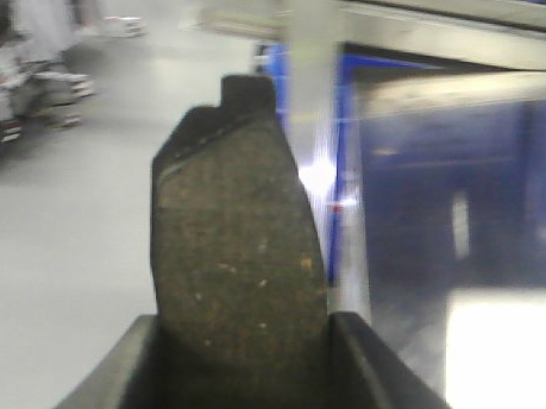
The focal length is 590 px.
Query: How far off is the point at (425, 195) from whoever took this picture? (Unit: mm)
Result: 525mm from the camera.
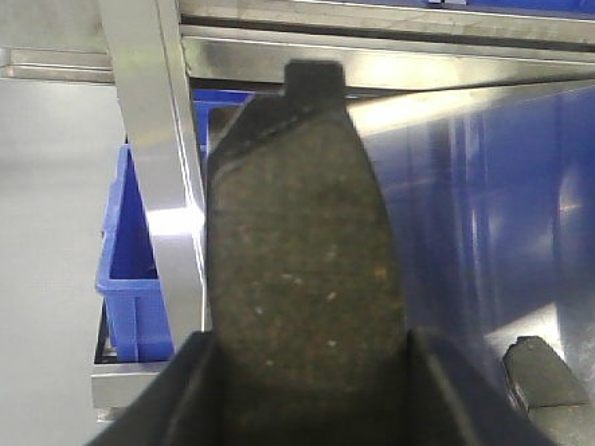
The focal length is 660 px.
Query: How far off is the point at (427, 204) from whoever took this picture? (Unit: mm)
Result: 506mm from the camera.
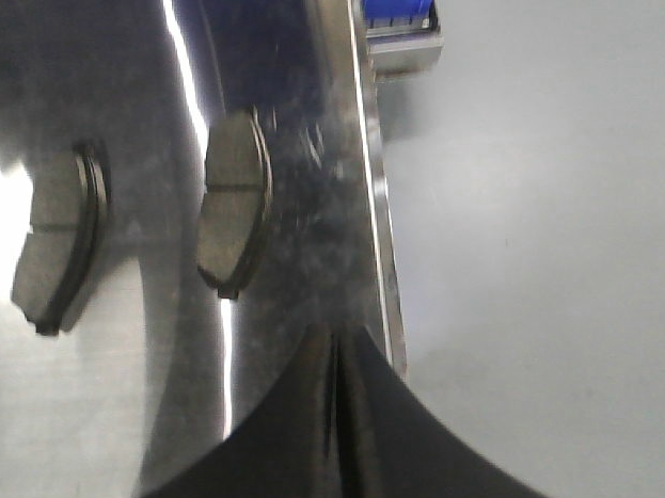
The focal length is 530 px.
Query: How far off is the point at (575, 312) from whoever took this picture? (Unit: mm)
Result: 889mm from the camera.
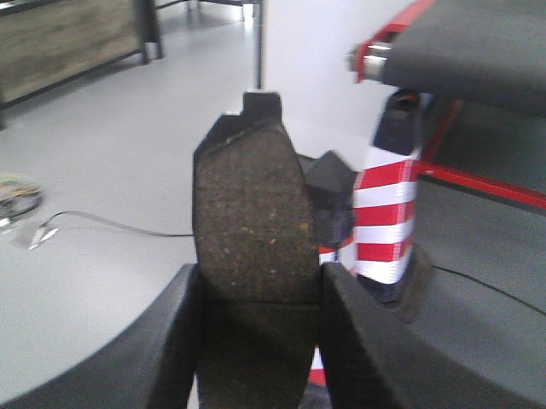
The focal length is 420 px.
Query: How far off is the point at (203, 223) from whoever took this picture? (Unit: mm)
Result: 135mm from the camera.
